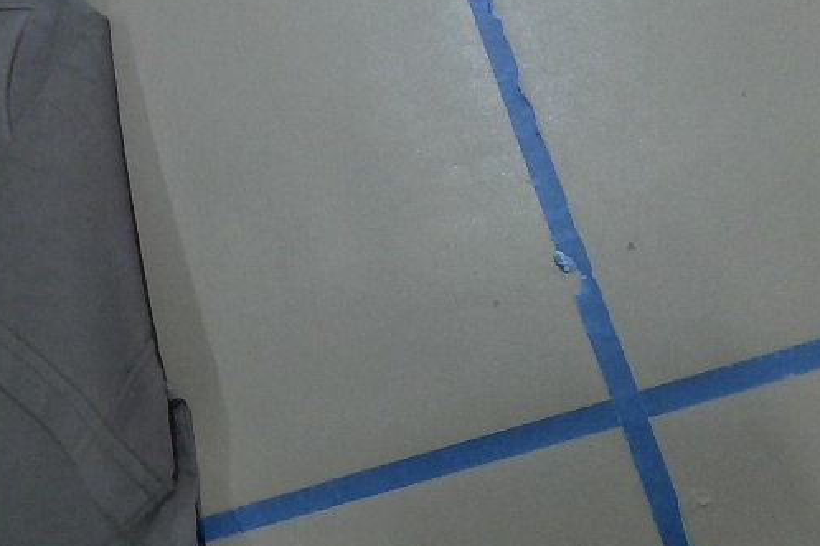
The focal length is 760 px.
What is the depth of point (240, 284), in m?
0.321
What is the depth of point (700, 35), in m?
0.304
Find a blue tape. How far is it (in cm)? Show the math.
Pixel: (546, 433)
Opposite edges: (202, 529), (614, 413)
Size in the image = √((614 − 202)² + (529 − 413)²) = 428 px
Real size ≈ 16.2 cm
Distance from the camera = focal length × real size / size in the image = 760 × 16.2 / 428 = 28.8 cm
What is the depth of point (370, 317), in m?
0.305
